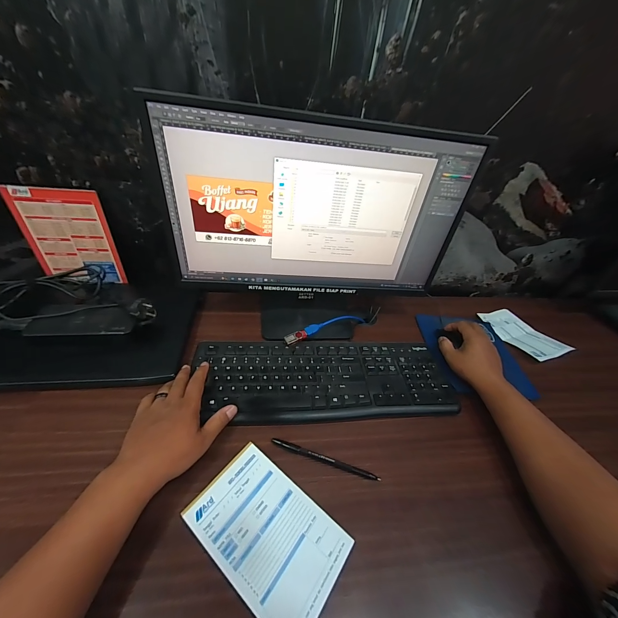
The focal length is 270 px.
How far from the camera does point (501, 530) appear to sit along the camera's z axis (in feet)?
1.079

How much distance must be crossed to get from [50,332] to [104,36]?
439 millimetres

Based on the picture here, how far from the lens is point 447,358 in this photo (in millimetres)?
500

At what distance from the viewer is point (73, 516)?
241mm

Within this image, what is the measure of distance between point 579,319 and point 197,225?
100.8 centimetres

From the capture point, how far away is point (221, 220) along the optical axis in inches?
17.17

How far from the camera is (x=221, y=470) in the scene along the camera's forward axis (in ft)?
1.126

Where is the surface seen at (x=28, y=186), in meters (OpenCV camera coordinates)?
(-0.492, -0.215, 0.470)

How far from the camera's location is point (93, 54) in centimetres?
38.4

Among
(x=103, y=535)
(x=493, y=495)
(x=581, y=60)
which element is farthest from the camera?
(x=581, y=60)

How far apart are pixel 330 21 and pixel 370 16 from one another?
58mm

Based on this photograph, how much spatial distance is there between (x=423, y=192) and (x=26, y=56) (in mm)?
612

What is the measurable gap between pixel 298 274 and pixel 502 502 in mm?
448

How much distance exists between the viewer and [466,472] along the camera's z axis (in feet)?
1.240

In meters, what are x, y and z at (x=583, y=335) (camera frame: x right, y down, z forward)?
(0.783, 0.075, 0.764)

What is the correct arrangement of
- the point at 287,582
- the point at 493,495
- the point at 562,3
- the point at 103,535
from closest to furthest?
the point at 103,535 → the point at 287,582 → the point at 493,495 → the point at 562,3

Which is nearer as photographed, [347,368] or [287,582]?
[287,582]

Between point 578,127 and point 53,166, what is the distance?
953 millimetres

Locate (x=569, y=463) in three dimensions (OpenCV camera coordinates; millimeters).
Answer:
(318, 189, 328)

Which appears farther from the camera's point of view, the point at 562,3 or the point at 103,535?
the point at 562,3

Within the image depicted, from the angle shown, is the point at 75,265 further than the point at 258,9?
Yes

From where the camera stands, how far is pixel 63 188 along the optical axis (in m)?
0.487

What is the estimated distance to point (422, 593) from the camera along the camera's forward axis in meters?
0.286
